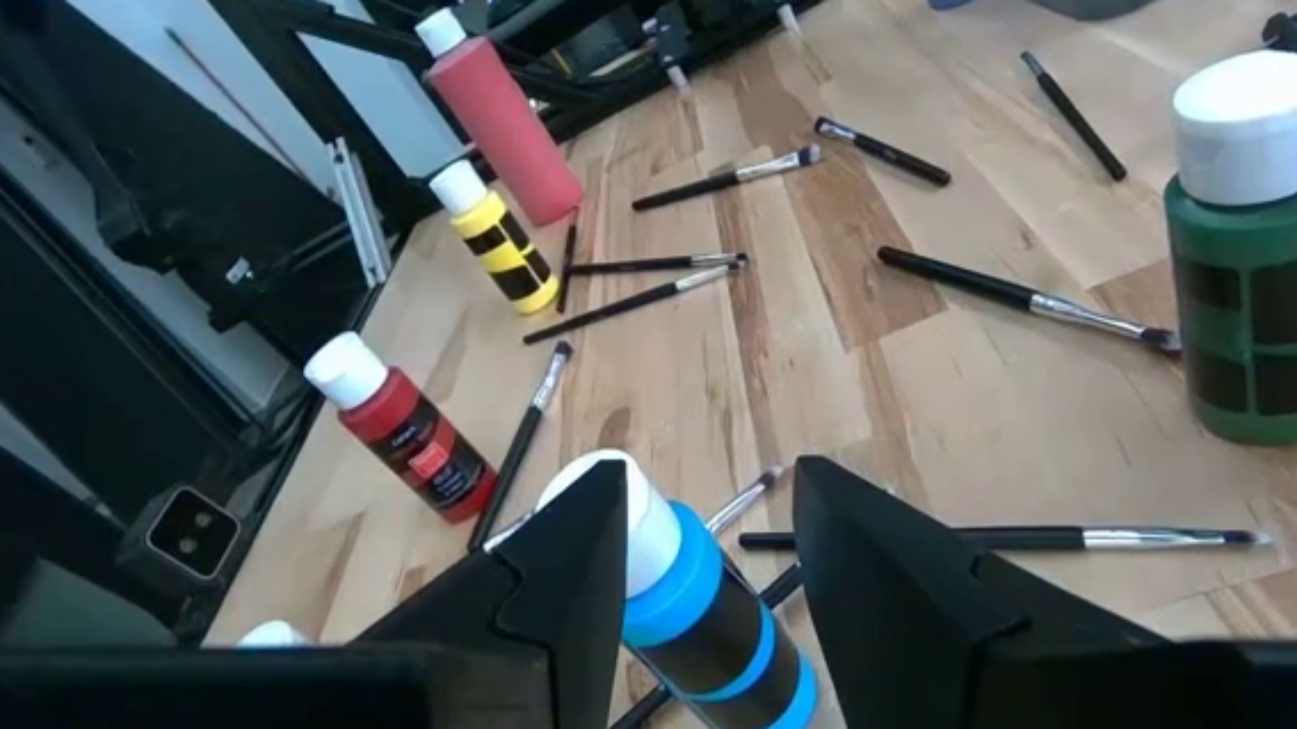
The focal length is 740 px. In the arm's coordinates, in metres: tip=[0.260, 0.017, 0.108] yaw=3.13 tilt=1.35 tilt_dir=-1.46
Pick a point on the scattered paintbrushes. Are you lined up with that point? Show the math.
Scattered paintbrushes: at (1028, 295)
Going straight down, the gripper lands: below the image
Offset right in the image ≈ 0.082 m
Offset up in the image ≈ 0.157 m
Image right, in the arm's axes = (cos(yaw), sin(yaw)) = (cos(3.13), sin(3.13)) = (-1.000, 0.012)
Image up, in the arm's axes = (-sin(yaw), cos(yaw)) = (-0.012, -1.000)
Move = offset right × image right + offset up × image up = 0.082 × (-1.000, 0.012) + 0.157 × (-0.012, -1.000) = (-0.084, -0.156) m
New position = tip + move = (0.260, 0.017) + (-0.084, -0.156) = (0.176, -0.139) m
Distance to move = √((-0.084)² + (-0.156)²) = 0.177 m
Lined up (within 0.02 m)? 0.177 ≥ 0.02, so no
